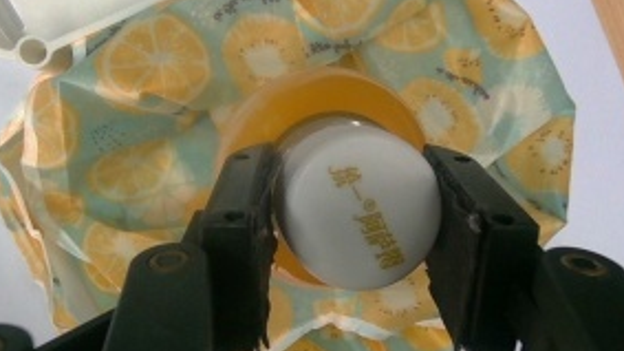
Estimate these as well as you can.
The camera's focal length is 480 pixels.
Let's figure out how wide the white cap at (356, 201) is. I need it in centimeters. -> Measured across, the white cap at (356, 201) comes to 3.1 centimeters.
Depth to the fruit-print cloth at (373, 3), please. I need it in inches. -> The range from the camera to the fruit-print cloth at (373, 3) is 9.4 inches.
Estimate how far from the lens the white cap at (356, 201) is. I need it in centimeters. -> The white cap at (356, 201) lies at roughly 9.0 centimeters from the camera.
